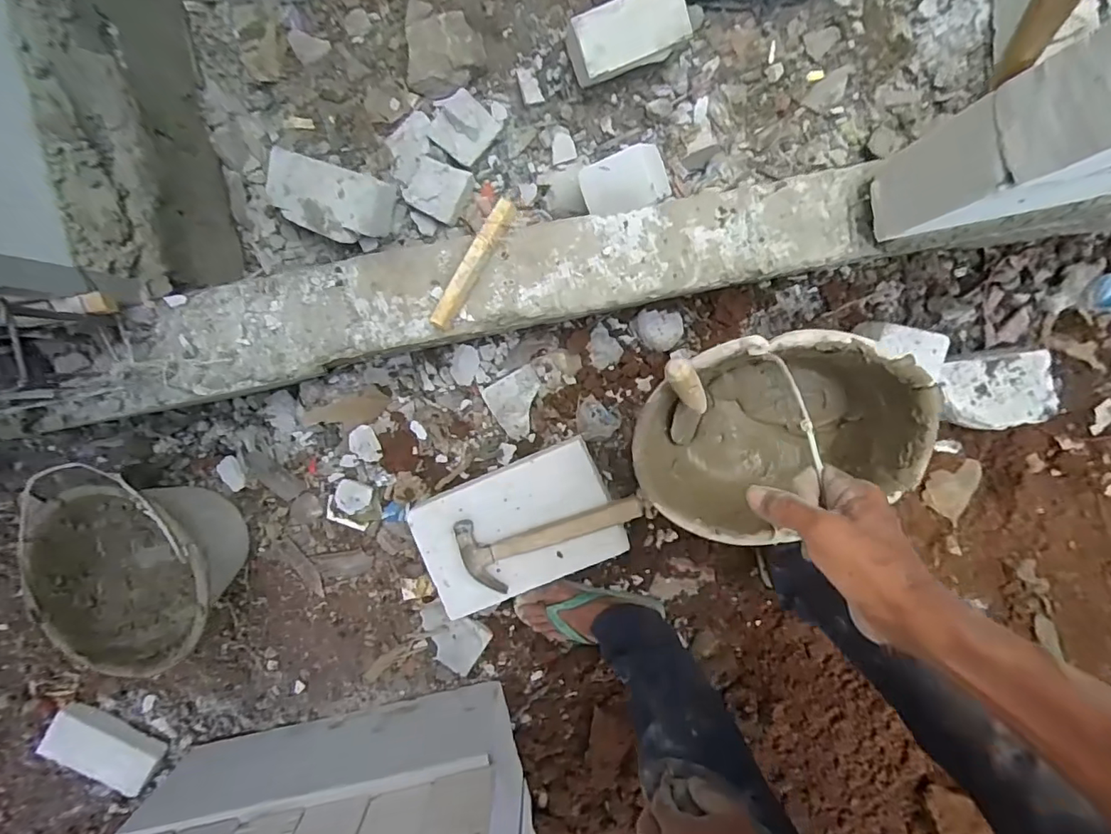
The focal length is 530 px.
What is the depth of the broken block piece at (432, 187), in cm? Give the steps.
Opposite edges: (411, 171), (469, 200)
True size ≈ 12.5 cm
Size in the image = √((469 − 411)² + (200 − 171)²) = 65 px
Distance = focal length × true size ÷ size in the image = 530 × 12.5 ÷ 65 = 101.9 cm
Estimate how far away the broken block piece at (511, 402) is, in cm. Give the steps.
Opposite edges: (495, 381), (528, 437)
True size ≈ 11.4 cm
Size in the image = √((528 − 495)² + (437 − 381)²) = 65 px
Distance = focal length × true size ÷ size in the image = 530 × 11.4 ÷ 65 = 93.0 cm
